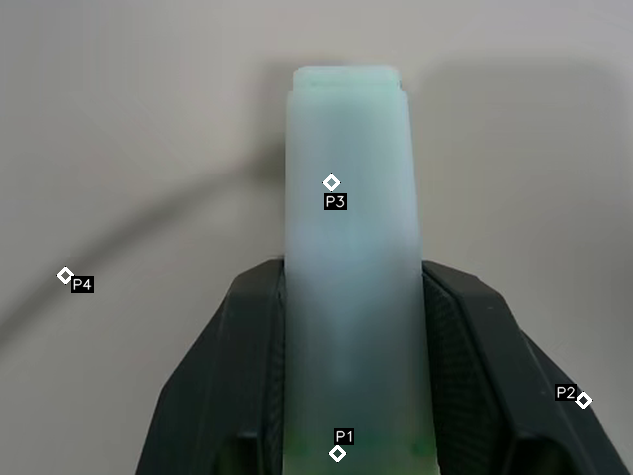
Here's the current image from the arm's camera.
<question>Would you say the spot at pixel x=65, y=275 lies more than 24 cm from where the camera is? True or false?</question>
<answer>false</answer>
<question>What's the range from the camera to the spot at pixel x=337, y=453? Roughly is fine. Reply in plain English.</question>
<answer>8 cm, roughly.</answer>
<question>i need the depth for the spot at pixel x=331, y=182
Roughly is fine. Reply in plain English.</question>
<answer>Estimated at 9 cm.</answer>
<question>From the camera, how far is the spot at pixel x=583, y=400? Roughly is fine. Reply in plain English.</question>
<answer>Looks like 6 cm.</answer>
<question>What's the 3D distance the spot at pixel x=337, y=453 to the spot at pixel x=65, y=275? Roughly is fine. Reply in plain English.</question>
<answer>The distance is about 6 cm.</answer>
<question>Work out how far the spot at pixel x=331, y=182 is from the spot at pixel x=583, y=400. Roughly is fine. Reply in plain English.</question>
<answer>Roughly 5 cm in a straight line.</answer>
